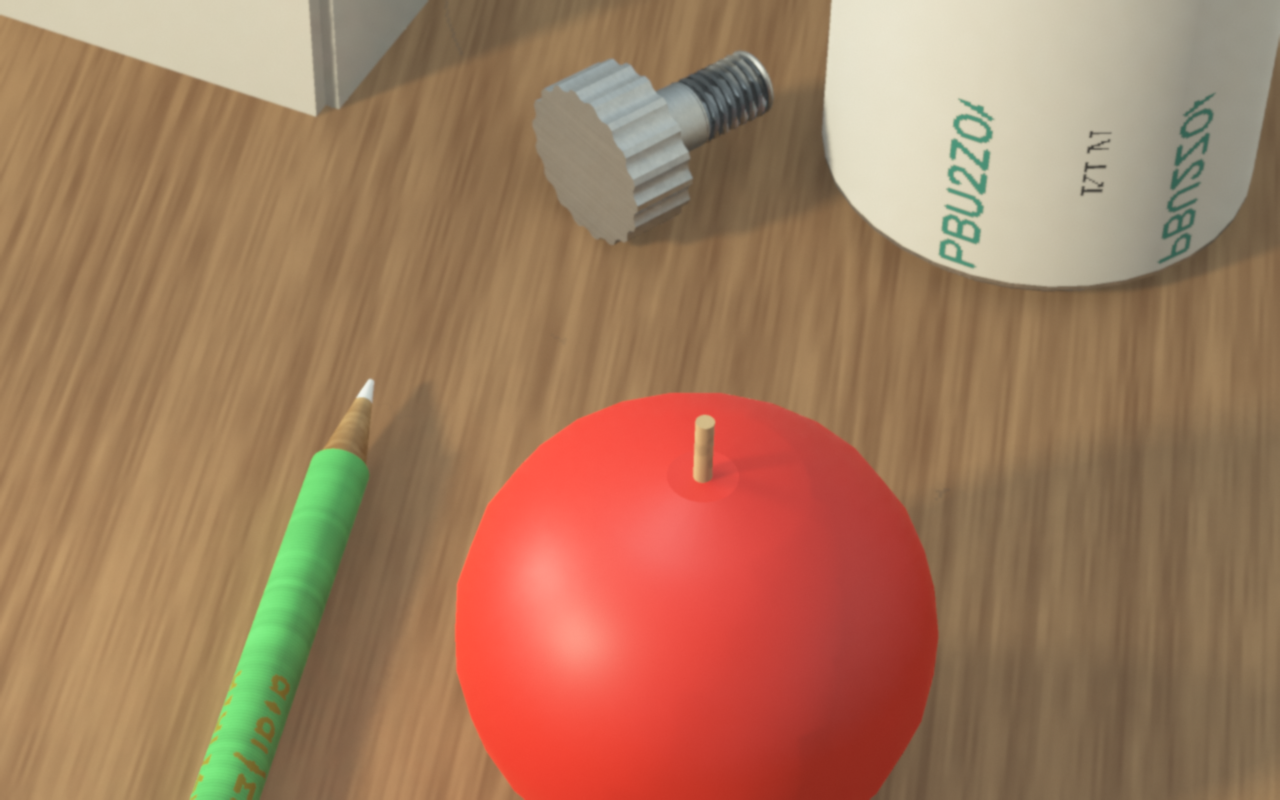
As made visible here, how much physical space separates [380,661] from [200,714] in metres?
0.028

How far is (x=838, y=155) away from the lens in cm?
56.3

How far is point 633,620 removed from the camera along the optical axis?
0.430 metres

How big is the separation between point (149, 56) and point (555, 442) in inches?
6.71

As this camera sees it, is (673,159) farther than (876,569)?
Yes

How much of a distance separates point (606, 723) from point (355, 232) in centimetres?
15.5

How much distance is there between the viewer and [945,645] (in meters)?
0.501

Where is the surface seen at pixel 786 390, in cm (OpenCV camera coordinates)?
(2.4, -0.2, 53.9)

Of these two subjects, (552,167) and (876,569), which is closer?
(876,569)

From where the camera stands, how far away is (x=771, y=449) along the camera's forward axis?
446 millimetres

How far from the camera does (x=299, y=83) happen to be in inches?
22.87

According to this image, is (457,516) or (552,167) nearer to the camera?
(457,516)

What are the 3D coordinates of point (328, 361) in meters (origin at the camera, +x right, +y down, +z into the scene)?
(-0.051, -0.006, 0.542)

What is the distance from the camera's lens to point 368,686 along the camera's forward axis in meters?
0.493

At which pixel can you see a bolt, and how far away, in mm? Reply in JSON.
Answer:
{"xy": [638, 138], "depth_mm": 544}

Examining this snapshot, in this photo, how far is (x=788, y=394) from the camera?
538 mm

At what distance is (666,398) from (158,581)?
0.096 m

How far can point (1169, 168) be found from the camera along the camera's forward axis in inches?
21.13
